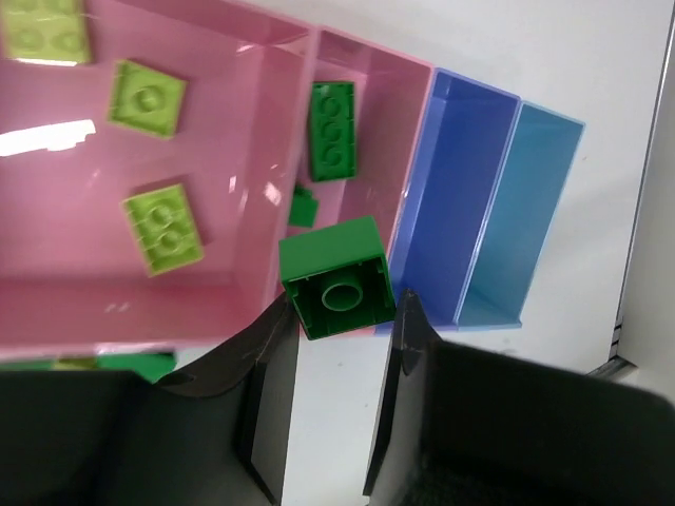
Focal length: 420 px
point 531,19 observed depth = 34.0 centimeters
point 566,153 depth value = 31.2 centimeters
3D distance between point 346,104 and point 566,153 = 17.4 centimeters
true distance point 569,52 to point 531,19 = 6.0 centimeters
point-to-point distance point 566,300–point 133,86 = 50.2 centimeters
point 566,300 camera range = 50.1 centimeters
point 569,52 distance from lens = 37.2 centimeters
